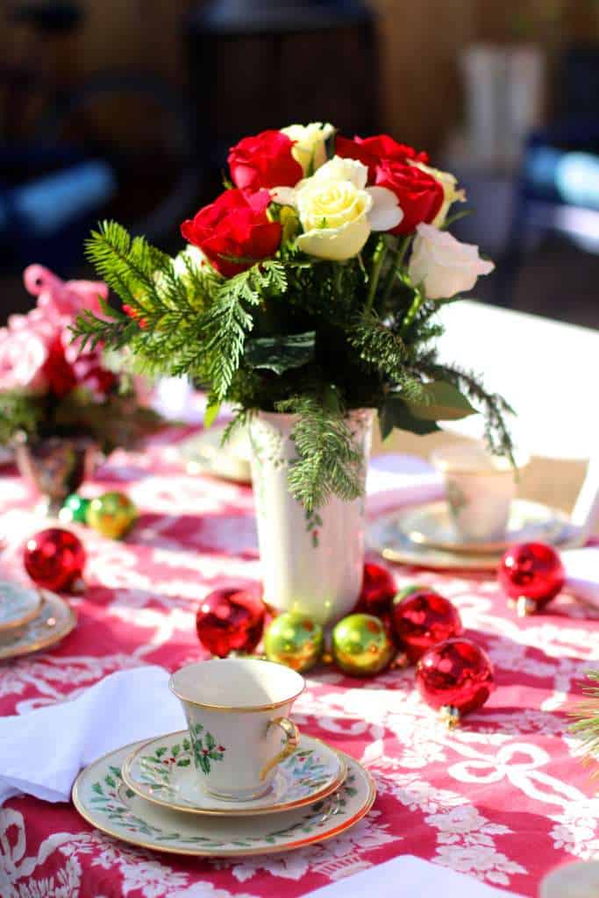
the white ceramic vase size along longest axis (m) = 0.17
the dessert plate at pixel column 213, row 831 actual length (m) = 0.19
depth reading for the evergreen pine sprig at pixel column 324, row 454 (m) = 1.44
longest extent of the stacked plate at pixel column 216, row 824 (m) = 0.20
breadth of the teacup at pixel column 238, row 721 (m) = 0.10
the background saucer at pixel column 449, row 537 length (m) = 0.16
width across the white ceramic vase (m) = 0.09
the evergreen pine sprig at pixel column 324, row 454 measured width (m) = 0.05
